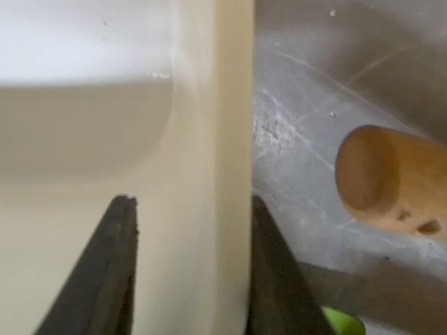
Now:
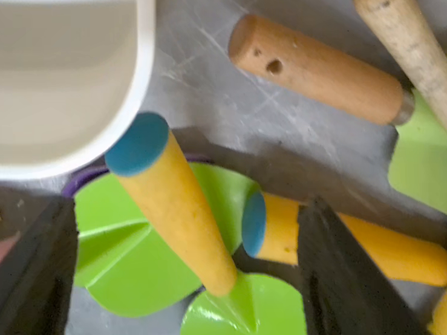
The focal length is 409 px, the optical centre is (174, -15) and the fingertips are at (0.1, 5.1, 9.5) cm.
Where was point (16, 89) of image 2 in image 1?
[7, 216]
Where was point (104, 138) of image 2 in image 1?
out of view
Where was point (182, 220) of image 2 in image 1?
out of view
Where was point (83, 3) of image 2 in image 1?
[99, 86]
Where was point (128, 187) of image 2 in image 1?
out of view
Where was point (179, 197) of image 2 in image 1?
out of view
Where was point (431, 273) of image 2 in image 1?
out of view
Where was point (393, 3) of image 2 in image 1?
out of view
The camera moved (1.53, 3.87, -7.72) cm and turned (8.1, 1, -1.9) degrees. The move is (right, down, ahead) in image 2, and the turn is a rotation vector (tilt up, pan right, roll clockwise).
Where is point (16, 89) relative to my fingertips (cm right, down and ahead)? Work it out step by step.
Same point in image 1: (7, 216)
Lens distortion: small
Corrected for the turn = (7, 216) rotated by (-8.1, -1, 1.9) degrees = (-28, 295)
Shift in y = 295 - 89 = 206 px
Pixels from centre = 295 - (-15) = 310 px
Depth = (focal length * move down - pixels from centre * move ahead) / shift = (409 * 3.87 - 310 * (-7.72)) / 206 = (1582.83 - (-2393.2)) / 206 = 3976.03 / 206 = 19.3 cm
Right of the camera: about -7.5 cm
Down from the camera: about 4.6 cm
Offset = (right, down, depth) - fingertips = (-7.5, 4.6, 19.3) - (0.1, 5.1, 9.5) = (-7.6, -0.5, 9.8) cm
Would closing now pinch that exact spot? no
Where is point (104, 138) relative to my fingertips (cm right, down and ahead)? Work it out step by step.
Same point in image 1: out of view, so can't triangulate
Estimated depth: about 15.0 cm
Right of the camera: about -2.5 cm
Down from the camera: about 5.2 cm
Offset = (right, down, depth) - fingertips = (-2.5, 5.2, 15.0) - (0.1, 5.1, 9.5) = (-2.6, 0.1, 5.5) cm
Would closing now pinch that exact spot? no
